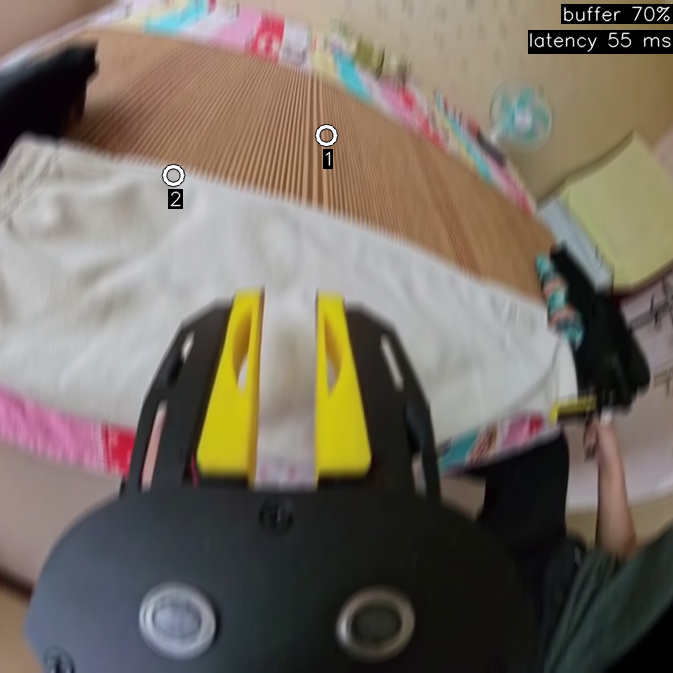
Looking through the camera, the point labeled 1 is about 533 mm away.
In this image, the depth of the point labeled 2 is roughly 244 mm.
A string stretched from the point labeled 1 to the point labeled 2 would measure 439 mm.
